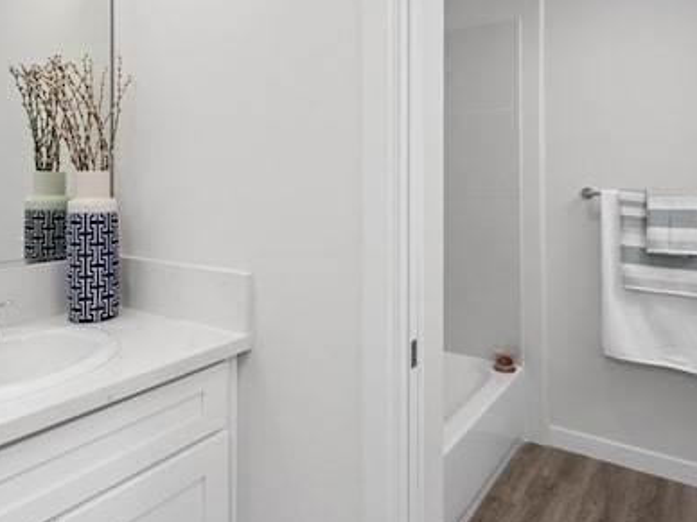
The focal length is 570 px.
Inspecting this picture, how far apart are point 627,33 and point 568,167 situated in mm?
588

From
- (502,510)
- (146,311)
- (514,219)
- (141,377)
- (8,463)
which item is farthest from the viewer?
(514,219)

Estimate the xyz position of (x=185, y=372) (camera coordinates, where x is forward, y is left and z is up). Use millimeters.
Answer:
(1113, 326, -221)

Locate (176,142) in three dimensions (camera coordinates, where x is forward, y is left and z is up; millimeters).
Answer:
(1371, 426, 293)

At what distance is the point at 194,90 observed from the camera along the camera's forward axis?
4.37 ft

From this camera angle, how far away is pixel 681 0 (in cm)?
246

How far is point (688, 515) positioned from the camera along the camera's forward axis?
2325 millimetres

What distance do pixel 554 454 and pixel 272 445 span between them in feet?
6.30

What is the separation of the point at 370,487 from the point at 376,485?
1 cm

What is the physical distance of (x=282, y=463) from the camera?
1243 mm

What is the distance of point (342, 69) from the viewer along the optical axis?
112 centimetres

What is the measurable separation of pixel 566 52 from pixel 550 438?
177cm

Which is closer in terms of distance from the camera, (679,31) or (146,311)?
(146,311)

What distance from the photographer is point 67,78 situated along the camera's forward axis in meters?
1.41

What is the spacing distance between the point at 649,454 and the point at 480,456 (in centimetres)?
85

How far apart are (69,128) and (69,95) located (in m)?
0.10

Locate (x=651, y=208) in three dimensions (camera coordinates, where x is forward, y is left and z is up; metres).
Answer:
(2.48, -1.20, 0.21)

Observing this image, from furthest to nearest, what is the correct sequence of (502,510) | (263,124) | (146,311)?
1. (502,510)
2. (146,311)
3. (263,124)

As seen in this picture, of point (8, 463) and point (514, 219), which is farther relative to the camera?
point (514, 219)

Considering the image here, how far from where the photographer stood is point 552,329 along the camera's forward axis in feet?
9.27

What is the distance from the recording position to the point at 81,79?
56.7 inches

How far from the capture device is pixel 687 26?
2.45m
